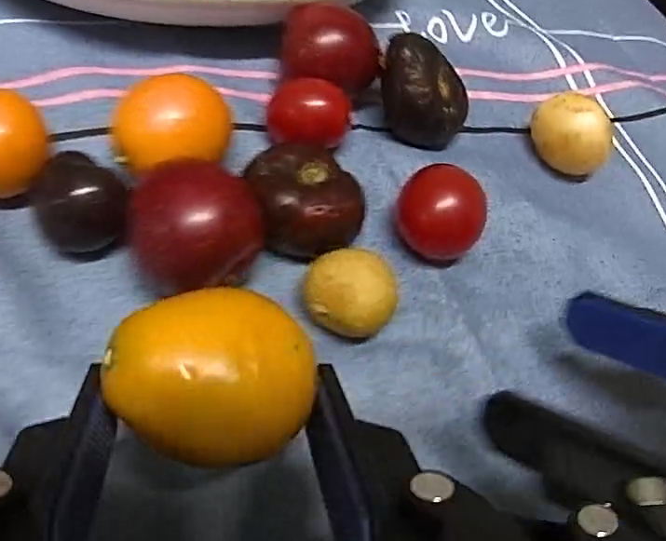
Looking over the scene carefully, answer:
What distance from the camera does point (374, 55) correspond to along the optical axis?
0.697 ft

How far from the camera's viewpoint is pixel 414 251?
0.651 ft

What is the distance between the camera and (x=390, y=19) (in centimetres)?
27.7

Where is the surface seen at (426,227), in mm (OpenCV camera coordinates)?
(30, -13, 184)

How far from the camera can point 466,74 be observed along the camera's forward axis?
26.5 centimetres

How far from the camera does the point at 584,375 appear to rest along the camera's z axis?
0.625 ft

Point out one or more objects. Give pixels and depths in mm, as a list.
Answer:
- small yellow fruit [349,292]: 158 mm
- red tomato [442,211]: 183 mm
- yellow-orange fruit [209,375]: 98 mm
- dark red plum [196,226]: 142 mm

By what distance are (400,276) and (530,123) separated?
0.372 ft

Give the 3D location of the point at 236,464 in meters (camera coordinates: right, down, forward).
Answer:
(-0.017, 0.037, 0.104)

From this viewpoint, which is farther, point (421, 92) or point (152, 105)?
point (421, 92)

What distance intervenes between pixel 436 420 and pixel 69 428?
0.355 ft

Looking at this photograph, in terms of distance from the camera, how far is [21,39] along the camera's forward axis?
20.0 cm

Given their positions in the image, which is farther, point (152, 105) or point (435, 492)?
point (152, 105)

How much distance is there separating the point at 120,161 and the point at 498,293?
136 mm

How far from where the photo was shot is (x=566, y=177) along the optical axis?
9.80 inches

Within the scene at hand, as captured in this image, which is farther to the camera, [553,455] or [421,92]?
[421,92]

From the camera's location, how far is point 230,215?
14.7 cm

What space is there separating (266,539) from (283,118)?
0.444 ft
